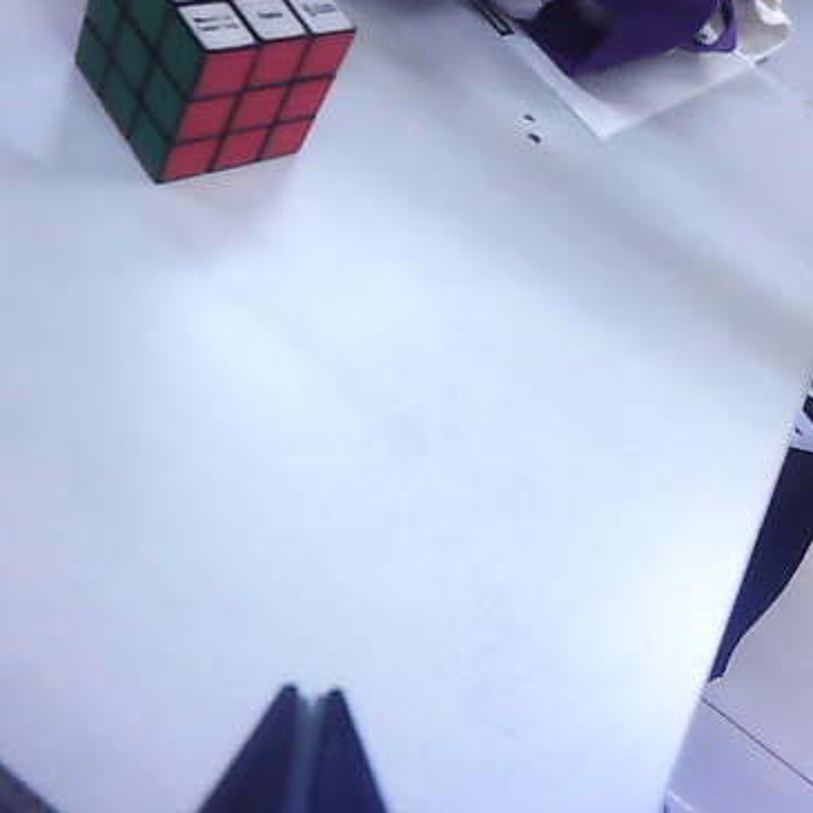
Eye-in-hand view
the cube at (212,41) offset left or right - Left: 5 centimeters
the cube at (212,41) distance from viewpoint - 28 centimeters
